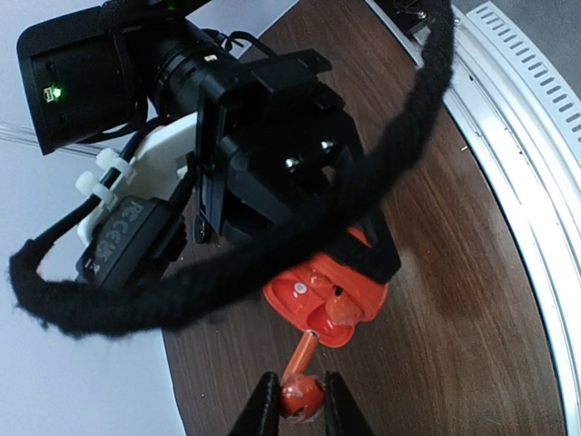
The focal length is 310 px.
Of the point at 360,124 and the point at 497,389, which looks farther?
the point at 360,124

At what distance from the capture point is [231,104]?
0.350 feet

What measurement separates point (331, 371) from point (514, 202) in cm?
27.8

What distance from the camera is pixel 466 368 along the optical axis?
245mm

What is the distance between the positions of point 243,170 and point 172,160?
4.0 cm

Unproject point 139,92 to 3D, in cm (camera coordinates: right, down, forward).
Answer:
(-8.6, -7.3, 14.0)

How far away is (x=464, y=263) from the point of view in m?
0.262

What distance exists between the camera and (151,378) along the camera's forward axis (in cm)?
58.8

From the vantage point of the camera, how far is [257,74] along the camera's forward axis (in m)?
0.106

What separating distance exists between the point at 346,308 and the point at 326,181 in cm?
7.0

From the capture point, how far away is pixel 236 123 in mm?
116

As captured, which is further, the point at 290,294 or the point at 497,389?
the point at 497,389

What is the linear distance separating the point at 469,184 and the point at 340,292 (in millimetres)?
216

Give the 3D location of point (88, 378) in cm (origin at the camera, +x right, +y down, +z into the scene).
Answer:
(-44.3, 31.8, 48.6)

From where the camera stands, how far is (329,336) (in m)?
0.134

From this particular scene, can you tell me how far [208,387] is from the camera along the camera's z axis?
0.505 meters

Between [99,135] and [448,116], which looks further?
[448,116]
